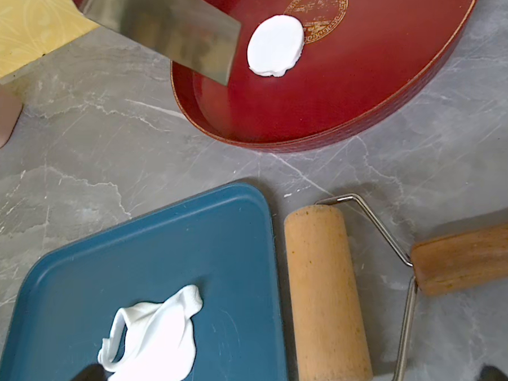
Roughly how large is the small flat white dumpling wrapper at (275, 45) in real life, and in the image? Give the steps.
Real size ≈ 6.5 cm
Edges: (268, 76), (283, 14)
Apparent size = √((283 − 268)² + (76 − 14)²) = 64 px
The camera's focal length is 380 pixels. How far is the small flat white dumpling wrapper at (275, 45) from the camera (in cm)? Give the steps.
Depth = focal length × real size ÷ apparent size = 380 × 6.5 ÷ 64 = 38.6 cm
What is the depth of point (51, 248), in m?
0.394
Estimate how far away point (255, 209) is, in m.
0.300
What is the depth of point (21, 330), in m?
0.352
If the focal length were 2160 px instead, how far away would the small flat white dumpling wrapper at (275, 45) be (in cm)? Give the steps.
Depth = focal length × real size ÷ apparent size = 2160 × 6.5 ÷ 64 = 219.4 cm
